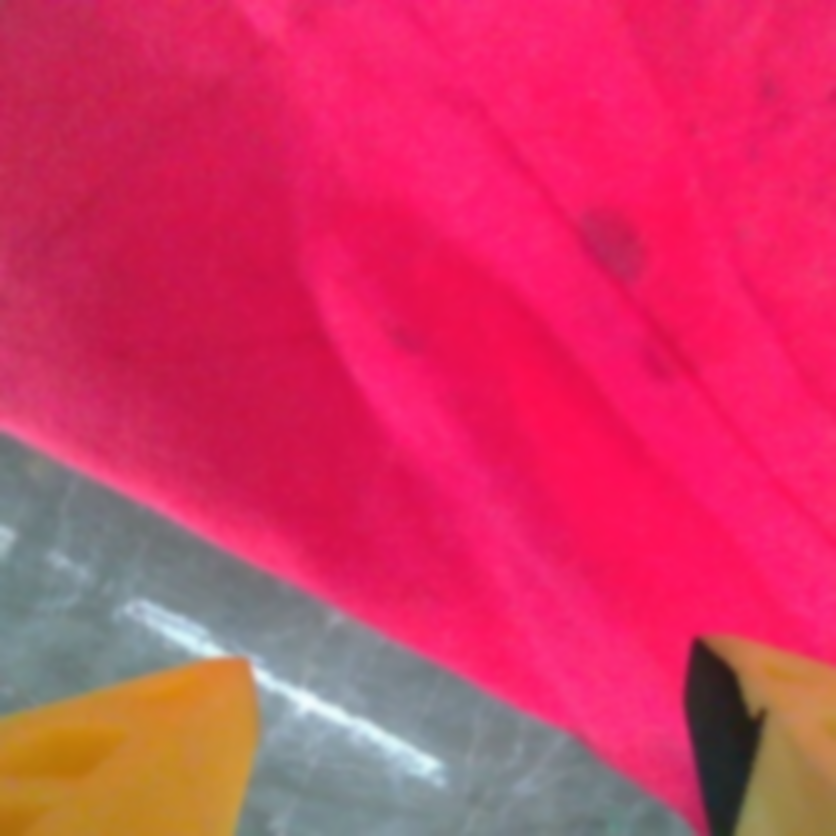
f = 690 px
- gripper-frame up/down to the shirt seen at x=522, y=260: 4.3cm up.
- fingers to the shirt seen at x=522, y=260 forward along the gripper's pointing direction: 5.8cm.
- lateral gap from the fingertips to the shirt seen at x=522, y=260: 0.9cm to the right.
